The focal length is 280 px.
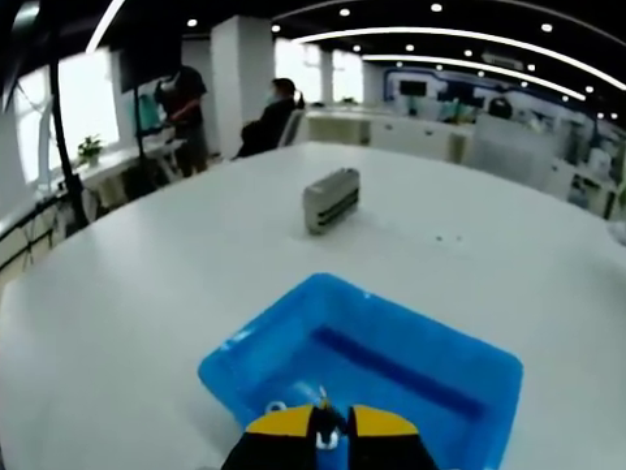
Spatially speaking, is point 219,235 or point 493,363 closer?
point 493,363

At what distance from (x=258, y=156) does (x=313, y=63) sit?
514.8 cm

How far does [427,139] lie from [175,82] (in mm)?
2171

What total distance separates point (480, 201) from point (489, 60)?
17.124 ft

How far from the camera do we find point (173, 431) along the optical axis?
14.2 cm

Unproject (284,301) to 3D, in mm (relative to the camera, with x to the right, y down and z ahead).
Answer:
(-21, 47, 193)

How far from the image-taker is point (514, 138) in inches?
40.10

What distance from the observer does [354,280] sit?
0.291 meters

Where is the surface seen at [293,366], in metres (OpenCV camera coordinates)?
(-0.016, 0.101, 0.196)

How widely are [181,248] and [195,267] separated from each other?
69mm

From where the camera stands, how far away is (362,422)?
0.254 ft

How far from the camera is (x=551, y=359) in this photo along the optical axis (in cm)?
16.7

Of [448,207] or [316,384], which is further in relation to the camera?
[448,207]

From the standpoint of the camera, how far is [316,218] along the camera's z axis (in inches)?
14.34

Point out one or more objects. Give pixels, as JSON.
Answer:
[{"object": "tweezers", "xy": [323, 404]}]

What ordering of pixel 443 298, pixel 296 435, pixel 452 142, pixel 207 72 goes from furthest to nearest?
pixel 207 72, pixel 452 142, pixel 443 298, pixel 296 435

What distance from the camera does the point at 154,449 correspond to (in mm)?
126

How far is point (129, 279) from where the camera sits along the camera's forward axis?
310 millimetres
